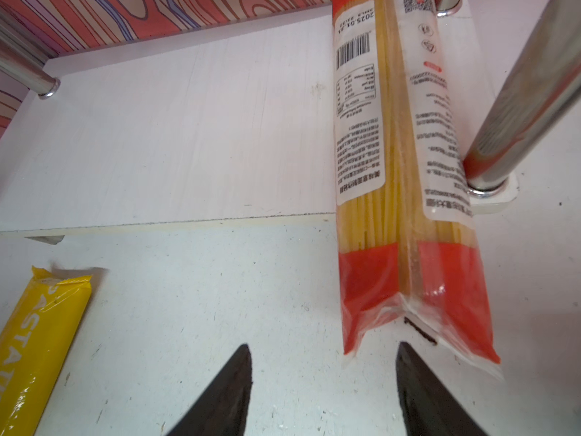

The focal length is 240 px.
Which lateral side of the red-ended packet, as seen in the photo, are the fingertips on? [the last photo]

left

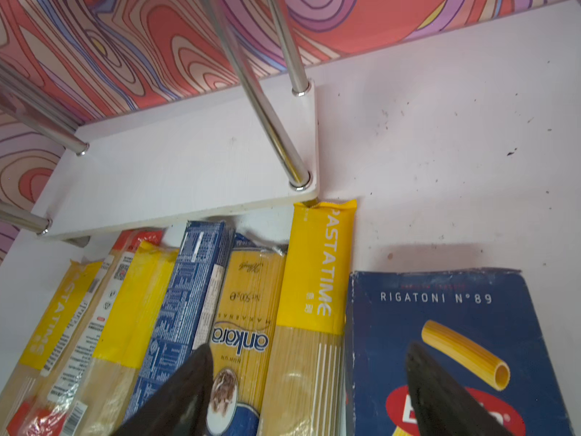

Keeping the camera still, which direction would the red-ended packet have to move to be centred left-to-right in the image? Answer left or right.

right

